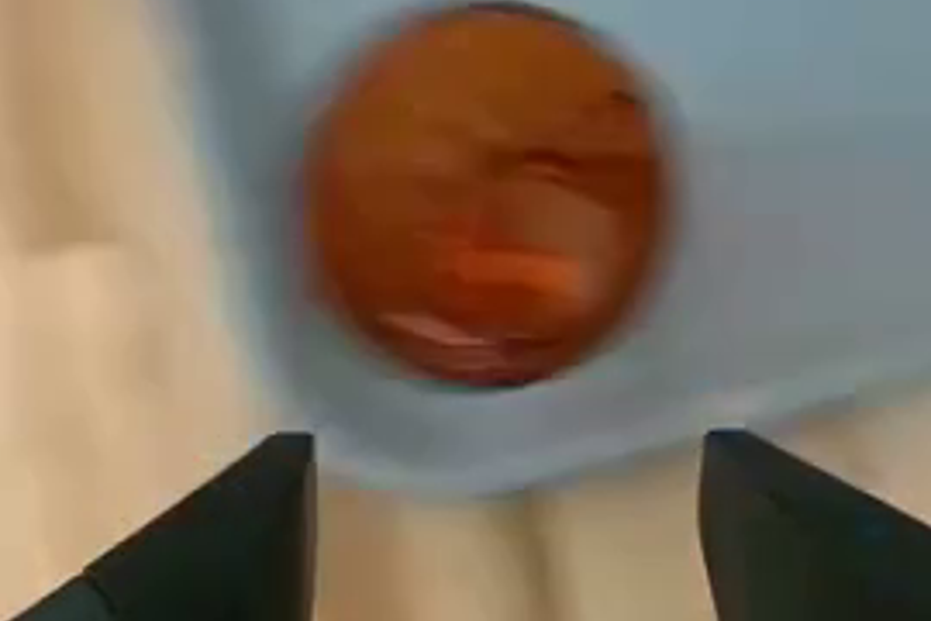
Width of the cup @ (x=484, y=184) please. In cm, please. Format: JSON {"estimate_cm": 8.8}
